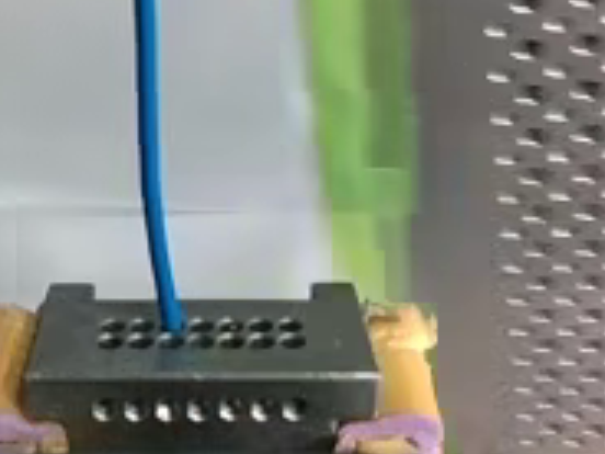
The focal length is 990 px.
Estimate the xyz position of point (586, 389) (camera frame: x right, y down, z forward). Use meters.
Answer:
(0.134, 0.077, 0.495)

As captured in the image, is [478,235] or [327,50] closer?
[327,50]

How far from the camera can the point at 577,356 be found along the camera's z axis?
18.96 inches

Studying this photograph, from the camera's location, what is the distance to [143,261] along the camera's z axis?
500mm

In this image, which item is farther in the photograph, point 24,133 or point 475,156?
point 24,133

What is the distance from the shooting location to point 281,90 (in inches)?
16.29

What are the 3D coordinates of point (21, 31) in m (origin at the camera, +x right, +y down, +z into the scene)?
(-0.123, -0.086, 0.424)

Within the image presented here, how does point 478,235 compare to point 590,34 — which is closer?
point 590,34

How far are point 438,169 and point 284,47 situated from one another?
0.08 metres

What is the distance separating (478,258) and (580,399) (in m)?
0.10

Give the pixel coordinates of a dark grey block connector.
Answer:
(198, 383)

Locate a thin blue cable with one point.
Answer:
(149, 37)

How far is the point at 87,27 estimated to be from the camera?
1.359 ft

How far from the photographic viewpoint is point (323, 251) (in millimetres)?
467

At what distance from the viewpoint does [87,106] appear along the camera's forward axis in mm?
443

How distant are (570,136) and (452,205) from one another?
2.29 inches

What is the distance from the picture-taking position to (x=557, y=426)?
0.52m

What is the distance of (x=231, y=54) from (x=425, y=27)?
0.08 metres

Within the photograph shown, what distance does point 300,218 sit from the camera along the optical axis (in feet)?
1.50
